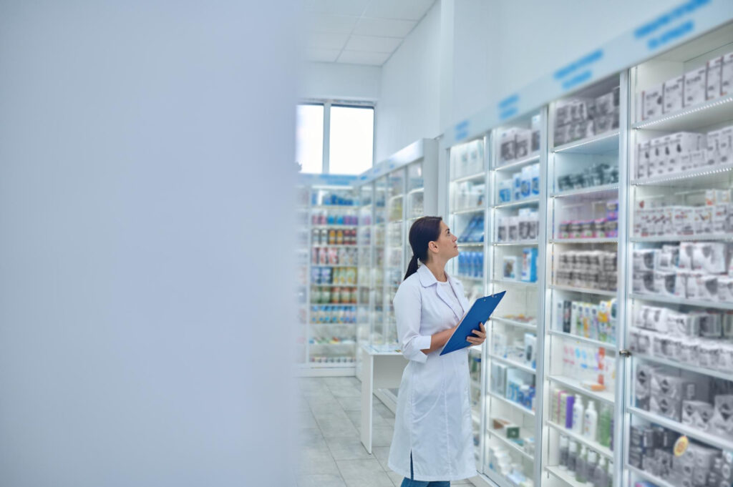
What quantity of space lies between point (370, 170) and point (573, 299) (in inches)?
220

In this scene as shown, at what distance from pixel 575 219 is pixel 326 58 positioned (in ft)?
21.3

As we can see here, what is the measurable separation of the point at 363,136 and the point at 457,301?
25.5 ft

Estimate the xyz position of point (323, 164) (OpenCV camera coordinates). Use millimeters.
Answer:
(-737, -1340, 10266)

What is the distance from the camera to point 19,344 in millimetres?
704

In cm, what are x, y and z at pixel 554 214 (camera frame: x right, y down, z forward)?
(122, -19, 392)

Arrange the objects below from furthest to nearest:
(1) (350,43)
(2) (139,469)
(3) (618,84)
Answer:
1. (1) (350,43)
2. (3) (618,84)
3. (2) (139,469)

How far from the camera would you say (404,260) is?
745cm

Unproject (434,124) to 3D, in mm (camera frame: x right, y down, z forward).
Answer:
(805, -1408, 7105)

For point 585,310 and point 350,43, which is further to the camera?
point 350,43

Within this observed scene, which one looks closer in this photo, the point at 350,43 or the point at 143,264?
the point at 143,264

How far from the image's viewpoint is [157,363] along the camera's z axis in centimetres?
71

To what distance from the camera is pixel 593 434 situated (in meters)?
3.53

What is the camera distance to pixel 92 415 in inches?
27.8

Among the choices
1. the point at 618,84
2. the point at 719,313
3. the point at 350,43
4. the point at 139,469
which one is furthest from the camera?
the point at 350,43

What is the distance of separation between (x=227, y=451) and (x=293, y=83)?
0.45 m

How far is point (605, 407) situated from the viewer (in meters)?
3.47

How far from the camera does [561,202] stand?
3.90 m

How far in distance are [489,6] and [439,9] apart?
1203mm

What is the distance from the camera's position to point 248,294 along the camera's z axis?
2.36 ft

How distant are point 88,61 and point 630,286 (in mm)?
2987

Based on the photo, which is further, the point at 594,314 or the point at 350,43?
the point at 350,43

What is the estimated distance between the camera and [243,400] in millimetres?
721
